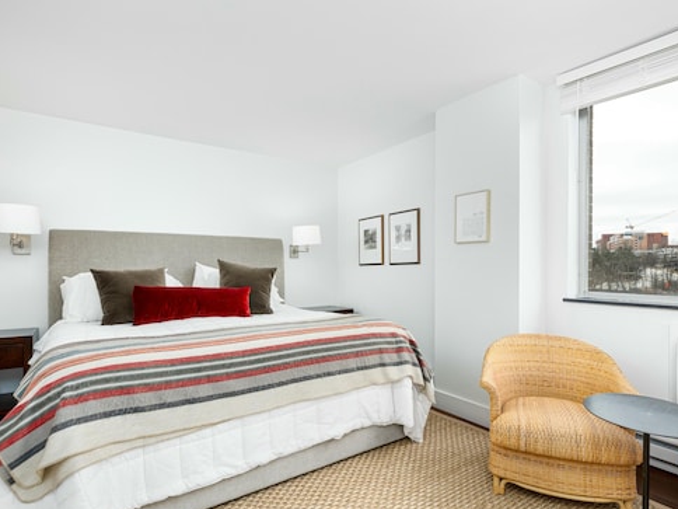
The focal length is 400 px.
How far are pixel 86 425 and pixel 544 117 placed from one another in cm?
333

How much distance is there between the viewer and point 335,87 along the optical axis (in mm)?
3021

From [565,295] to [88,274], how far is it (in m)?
3.77

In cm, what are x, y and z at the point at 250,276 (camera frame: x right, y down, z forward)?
(-82, 21, 376)

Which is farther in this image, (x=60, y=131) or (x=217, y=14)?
(x=60, y=131)

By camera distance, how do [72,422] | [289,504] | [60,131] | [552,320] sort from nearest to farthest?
[72,422], [289,504], [552,320], [60,131]

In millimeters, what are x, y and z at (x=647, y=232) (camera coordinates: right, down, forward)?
(2013, -143, 2572)

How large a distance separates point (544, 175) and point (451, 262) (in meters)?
0.94

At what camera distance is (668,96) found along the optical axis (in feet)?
8.13

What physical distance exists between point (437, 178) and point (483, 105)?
657mm

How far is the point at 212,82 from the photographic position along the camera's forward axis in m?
2.92

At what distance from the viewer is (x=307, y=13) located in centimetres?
214

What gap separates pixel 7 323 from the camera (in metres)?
3.35

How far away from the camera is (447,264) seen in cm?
331

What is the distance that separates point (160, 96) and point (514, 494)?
353cm

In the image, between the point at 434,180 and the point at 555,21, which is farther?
the point at 434,180

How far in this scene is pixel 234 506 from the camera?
1.98 m

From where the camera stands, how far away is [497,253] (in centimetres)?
291

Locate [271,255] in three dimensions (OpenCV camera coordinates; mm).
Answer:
(-763, 23, 4566)

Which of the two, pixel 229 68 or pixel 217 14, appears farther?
pixel 229 68

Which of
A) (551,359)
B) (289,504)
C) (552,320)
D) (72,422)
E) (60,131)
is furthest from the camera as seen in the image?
(60,131)

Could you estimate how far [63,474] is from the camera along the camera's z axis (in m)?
1.47

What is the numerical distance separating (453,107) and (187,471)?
121 inches
